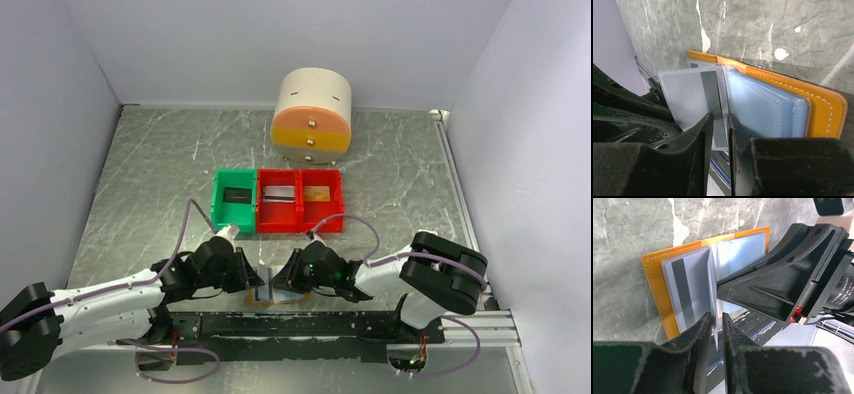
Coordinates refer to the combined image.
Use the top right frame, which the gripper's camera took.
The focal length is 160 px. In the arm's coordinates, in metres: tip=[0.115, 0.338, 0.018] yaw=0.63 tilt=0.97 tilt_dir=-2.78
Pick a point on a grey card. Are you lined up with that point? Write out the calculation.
Grey card: pixel (693, 94)
Spot straight below the gripper: (724, 114)
Gap right in the image ≈ -0.025 m
Gap up in the image ≈ 0.016 m
Image right, in the arm's axes = (cos(yaw), sin(yaw)) = (cos(0.63), sin(0.63)) = (0.808, 0.589)
Image up, in the arm's axes = (-sin(yaw), cos(yaw)) = (-0.589, 0.808)
Move = gap right × image right + gap up × image up = -0.025 × (0.808, 0.589) + 0.016 × (-0.589, 0.808) = (-0.030, -0.002) m
Goal = tip + move = (0.115, 0.338) + (-0.030, -0.002) = (0.085, 0.336) m
Length of the move = √((-0.030)² + (-0.002)²) = 0.030 m
Lined up (within 0.02 m)? 0.030 ≥ 0.02, so no
